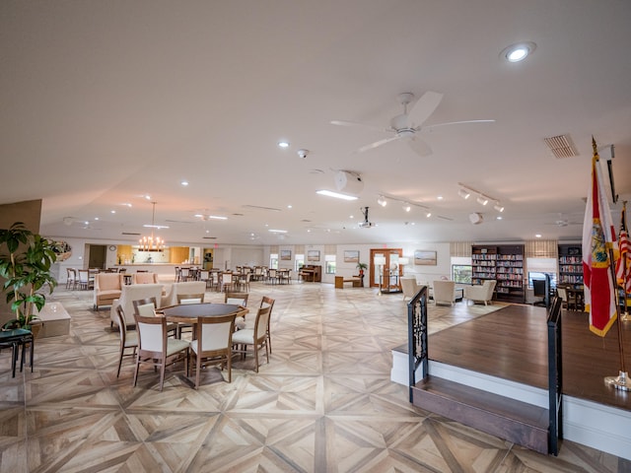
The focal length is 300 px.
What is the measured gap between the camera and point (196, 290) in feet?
23.1

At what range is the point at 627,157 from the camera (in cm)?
364

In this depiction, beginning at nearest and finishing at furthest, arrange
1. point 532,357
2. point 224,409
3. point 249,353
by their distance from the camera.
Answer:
point 224,409 → point 532,357 → point 249,353

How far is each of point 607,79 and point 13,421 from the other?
5.59 metres

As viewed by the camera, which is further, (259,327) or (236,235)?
(236,235)

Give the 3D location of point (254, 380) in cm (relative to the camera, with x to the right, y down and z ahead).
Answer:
(-76, 180, 374)

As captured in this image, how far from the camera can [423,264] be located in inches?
547

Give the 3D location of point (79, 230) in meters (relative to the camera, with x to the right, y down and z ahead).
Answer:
(-10.76, -0.29, 13.68)

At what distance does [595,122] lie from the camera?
2.79m

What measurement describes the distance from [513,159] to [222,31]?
3848mm

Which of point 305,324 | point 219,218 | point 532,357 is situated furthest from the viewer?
point 219,218

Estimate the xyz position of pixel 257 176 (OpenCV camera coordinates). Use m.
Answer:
(-0.95, -0.98, 4.93)

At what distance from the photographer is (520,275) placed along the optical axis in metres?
11.5

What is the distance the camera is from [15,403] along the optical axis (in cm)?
304

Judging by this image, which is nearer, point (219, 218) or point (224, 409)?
point (224, 409)

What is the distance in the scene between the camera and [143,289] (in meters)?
6.11

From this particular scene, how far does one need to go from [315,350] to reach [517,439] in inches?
118

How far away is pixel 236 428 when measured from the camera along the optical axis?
8.84 feet

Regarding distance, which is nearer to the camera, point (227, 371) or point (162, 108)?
point (162, 108)

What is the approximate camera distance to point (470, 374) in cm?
319

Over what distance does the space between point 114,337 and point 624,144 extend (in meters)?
7.98

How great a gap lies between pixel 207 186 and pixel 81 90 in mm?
4015

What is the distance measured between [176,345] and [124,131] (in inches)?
103
